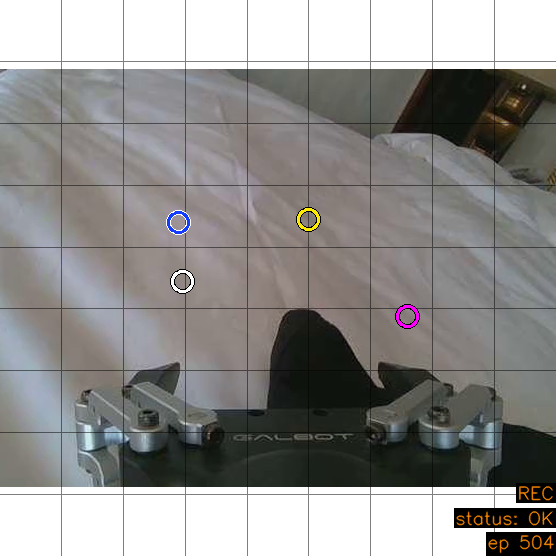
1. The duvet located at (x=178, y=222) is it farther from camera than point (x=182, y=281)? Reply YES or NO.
YES
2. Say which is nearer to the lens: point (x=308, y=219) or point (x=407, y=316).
point (x=407, y=316)
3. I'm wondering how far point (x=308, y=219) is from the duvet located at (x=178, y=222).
17.6 centimeters
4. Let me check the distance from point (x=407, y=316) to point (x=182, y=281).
21.5 centimeters
